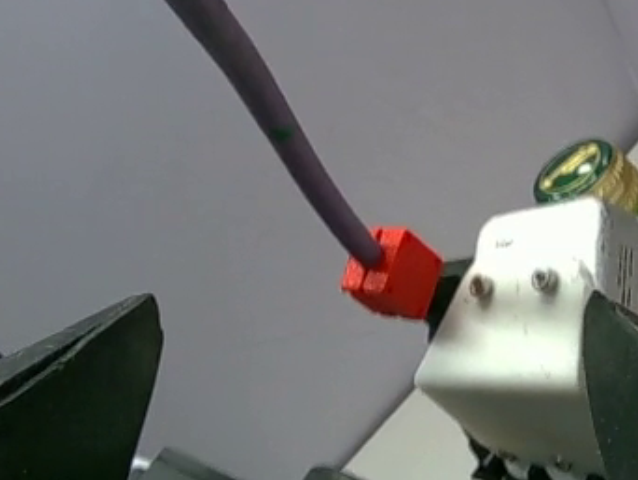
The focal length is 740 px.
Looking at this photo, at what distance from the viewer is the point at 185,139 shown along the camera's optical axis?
66.6 centimetres

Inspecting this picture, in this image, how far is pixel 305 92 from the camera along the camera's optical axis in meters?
0.712

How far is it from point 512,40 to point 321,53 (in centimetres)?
24.9

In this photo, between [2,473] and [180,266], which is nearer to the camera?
[2,473]

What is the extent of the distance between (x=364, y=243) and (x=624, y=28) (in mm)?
841

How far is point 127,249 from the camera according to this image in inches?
25.93

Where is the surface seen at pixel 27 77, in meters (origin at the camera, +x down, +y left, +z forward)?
(-0.129, 0.229, 0.600)

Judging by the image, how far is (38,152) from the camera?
0.613 m

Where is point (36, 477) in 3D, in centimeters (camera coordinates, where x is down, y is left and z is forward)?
(3.2, 3.9, 10.5)

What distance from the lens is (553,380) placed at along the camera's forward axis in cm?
15.2

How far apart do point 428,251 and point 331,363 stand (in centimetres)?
60.7

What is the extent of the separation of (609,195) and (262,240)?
1.776 feet

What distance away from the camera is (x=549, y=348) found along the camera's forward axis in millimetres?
154

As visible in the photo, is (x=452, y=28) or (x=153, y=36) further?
(x=452, y=28)

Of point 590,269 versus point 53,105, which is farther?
point 53,105

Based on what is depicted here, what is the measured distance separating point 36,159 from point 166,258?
5.42 inches

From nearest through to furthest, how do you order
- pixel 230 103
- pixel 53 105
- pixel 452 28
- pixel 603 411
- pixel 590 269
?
pixel 603 411
pixel 590 269
pixel 53 105
pixel 230 103
pixel 452 28

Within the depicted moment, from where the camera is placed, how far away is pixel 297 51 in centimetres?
70.2

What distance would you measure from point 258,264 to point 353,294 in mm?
543

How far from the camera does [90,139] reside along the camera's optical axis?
0.629m

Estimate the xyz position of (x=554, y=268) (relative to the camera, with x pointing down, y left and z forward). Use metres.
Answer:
(0.006, -0.053, 0.160)

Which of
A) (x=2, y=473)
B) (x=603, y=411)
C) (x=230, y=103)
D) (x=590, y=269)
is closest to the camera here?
(x=2, y=473)

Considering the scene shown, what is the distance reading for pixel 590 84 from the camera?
0.894 meters
